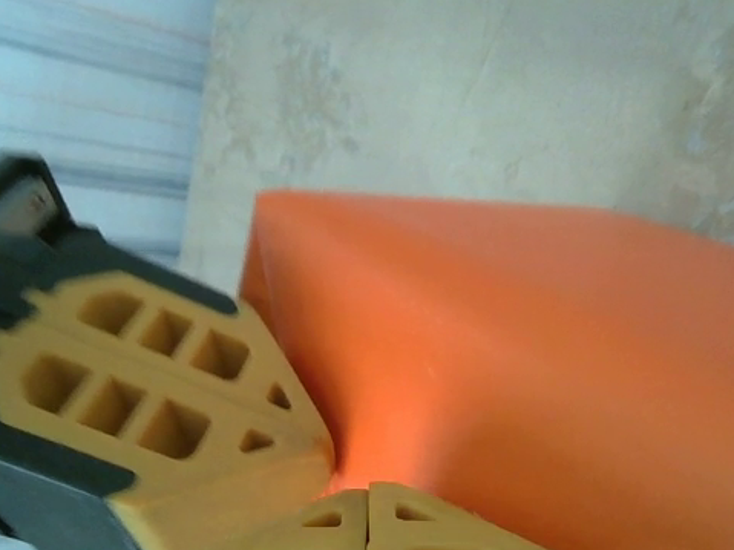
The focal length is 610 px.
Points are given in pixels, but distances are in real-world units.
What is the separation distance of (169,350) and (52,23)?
545mm

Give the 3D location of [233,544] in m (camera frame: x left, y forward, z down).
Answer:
(0.016, 0.072, 0.033)

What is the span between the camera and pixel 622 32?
0.801ft

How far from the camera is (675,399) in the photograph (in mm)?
73

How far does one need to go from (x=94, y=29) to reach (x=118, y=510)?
58.2cm

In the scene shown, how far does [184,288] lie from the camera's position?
128 mm

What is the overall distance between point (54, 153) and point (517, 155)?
0.48 m

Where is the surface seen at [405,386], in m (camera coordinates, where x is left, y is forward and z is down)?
(-0.007, 0.104, 0.019)

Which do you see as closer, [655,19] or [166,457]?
[166,457]

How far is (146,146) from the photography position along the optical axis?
624mm

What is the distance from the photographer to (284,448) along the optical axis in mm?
112

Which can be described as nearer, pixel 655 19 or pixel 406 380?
pixel 406 380

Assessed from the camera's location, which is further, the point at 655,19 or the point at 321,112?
the point at 321,112

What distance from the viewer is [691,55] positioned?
22.2 centimetres

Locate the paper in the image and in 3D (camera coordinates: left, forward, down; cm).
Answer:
(602, 377), at (-3.1, 7.8, 1.3)

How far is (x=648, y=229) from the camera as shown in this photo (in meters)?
0.21

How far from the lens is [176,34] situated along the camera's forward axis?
0.61m

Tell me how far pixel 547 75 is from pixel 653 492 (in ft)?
0.78
